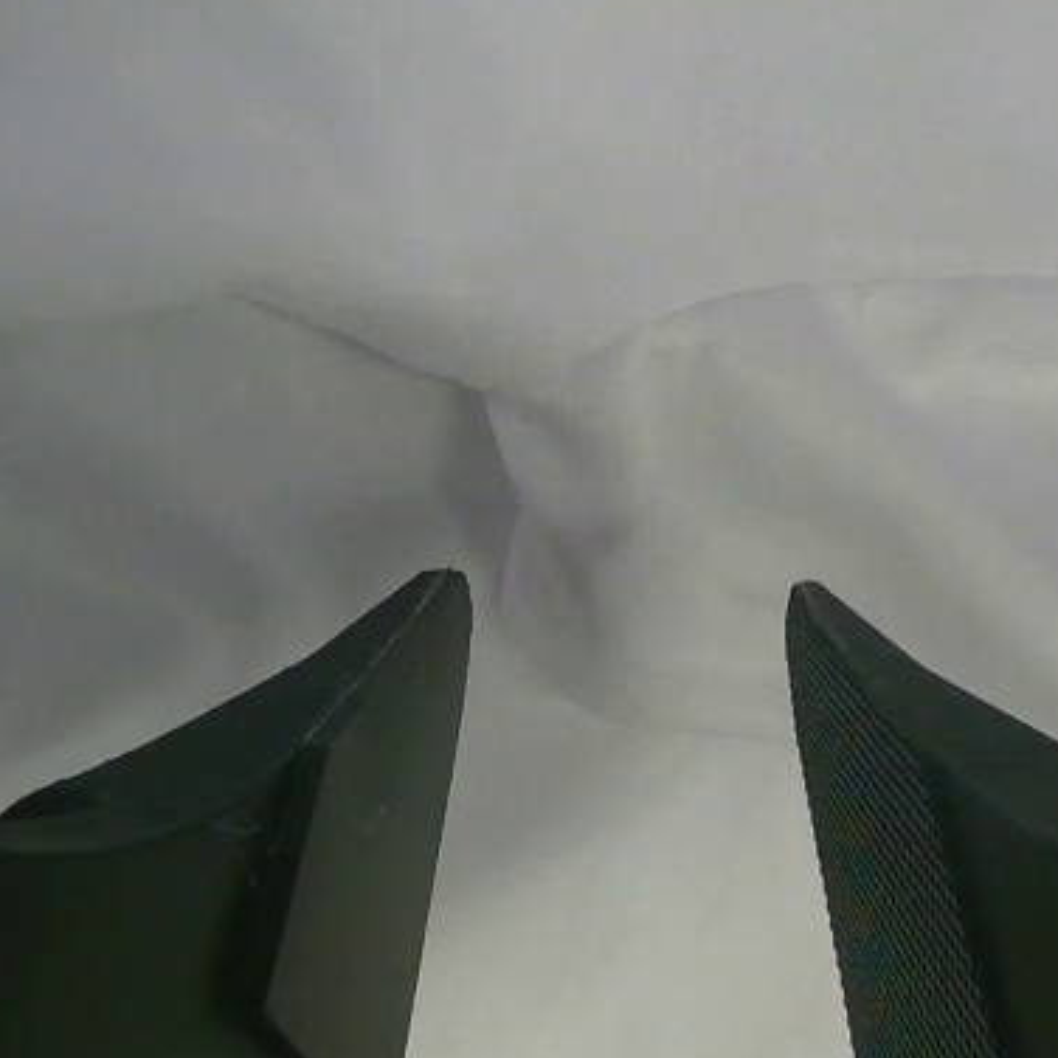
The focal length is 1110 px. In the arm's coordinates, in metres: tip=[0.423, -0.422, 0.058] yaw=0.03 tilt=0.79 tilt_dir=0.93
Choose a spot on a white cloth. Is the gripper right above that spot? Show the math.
White cloth: at (839, 156)
Spot straight below the gripper: (501, 526)
Offset right in the image ≈ 0.065 m
Offset up in the image ≈ 0.057 m
Image right, in the arm's axes = (cos(yaw), sin(yaw)) = (cos(0.03), sin(0.03)) = (1.000, 0.030)
Image up, in the arm's axes = (-sin(yaw), cos(yaw)) = (-0.030, 1.000)
Move = offset right · image right + offset up · image up = 0.065 · (1.000, 0.030) + 0.057 · (-0.030, 1.000) = (0.063, 0.059) m
Target = tip + move = (0.423, -0.422) + (0.063, 0.059) = (0.486, -0.363) m
Distance to move = √(0.063² + 0.059²) = 0.086 m
Lined up (within 0.02 m)? 0.086 ≥ 0.02, so no
